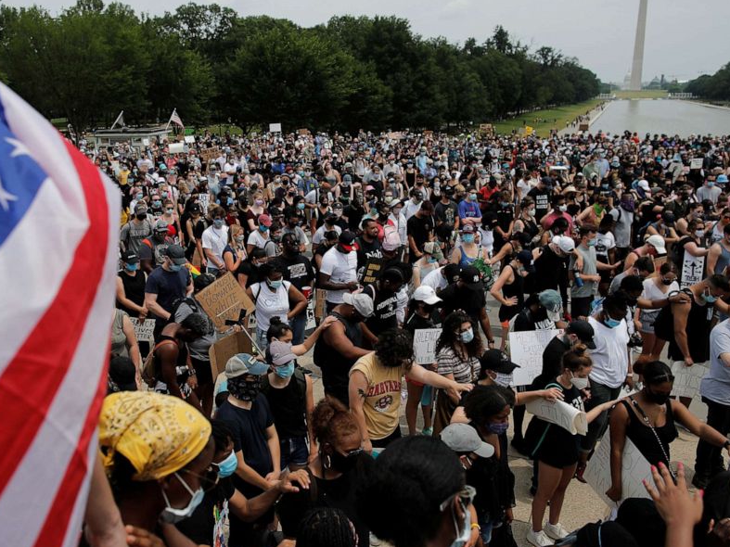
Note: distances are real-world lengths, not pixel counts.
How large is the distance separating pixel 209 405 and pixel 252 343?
107 centimetres

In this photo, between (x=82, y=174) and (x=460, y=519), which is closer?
(x=82, y=174)

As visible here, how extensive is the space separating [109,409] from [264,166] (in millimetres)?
22976

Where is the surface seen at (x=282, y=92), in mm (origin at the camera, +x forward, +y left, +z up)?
(52047, 7090, 15510)

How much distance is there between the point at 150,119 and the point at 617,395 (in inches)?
2846

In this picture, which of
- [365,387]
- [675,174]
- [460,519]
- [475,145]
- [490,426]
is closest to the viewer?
[460,519]

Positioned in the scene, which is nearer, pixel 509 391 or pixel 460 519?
pixel 460 519

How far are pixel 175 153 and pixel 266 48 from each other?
975 inches

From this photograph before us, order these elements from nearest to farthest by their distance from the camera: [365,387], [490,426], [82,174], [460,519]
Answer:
[82,174] → [460,519] → [490,426] → [365,387]

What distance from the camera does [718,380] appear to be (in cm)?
578

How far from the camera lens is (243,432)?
409 centimetres

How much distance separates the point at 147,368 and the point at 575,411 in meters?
3.67

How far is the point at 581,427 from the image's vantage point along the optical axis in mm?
4568

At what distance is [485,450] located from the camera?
3.67 m

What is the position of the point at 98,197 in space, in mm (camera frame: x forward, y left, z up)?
(1518, 675, 194)

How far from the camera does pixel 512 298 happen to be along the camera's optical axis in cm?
781

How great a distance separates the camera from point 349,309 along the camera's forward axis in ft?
18.8

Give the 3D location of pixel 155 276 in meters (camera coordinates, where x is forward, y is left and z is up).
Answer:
(6.87, 2.39, -0.04)

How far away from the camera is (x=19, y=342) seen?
4.05 feet

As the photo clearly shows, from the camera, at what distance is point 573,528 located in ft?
16.8

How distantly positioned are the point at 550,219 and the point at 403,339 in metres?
6.59

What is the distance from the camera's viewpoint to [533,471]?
5732 mm

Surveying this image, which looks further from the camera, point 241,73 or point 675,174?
point 241,73
